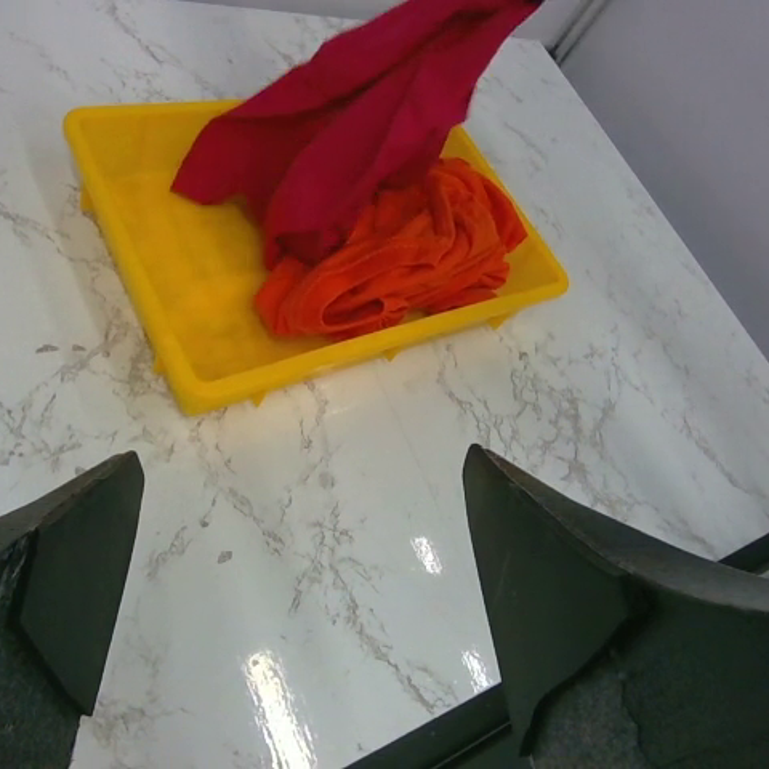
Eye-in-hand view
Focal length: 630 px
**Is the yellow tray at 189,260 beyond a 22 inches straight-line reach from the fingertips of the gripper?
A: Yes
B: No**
B

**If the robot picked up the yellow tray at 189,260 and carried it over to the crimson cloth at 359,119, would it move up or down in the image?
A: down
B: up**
B

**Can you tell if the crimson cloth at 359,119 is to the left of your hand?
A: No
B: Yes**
A

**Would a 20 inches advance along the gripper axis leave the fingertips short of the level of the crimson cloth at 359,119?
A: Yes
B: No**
B

